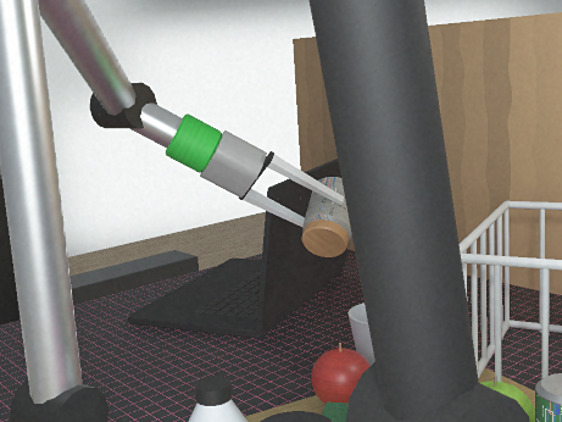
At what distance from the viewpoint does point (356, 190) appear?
0.432 meters

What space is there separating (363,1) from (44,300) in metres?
0.349

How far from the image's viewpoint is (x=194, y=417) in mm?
606

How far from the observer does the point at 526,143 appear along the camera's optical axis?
1.164 meters

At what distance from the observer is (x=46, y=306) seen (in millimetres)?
582

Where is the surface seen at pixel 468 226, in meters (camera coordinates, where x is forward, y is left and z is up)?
(1.278, -0.324, -0.026)

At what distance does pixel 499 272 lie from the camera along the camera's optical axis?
752 mm

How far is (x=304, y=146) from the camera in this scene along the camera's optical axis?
5.144 ft

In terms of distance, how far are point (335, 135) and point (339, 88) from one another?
0.032 meters

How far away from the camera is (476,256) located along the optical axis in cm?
75.9

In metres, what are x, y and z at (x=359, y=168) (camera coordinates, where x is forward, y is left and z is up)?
(0.426, -0.045, 0.024)

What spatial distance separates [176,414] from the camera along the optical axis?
0.851 metres

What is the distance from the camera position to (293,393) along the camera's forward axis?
2.904 ft

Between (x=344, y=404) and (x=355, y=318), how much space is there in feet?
0.556

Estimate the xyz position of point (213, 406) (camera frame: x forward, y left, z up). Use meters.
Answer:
(0.600, 0.055, -0.159)
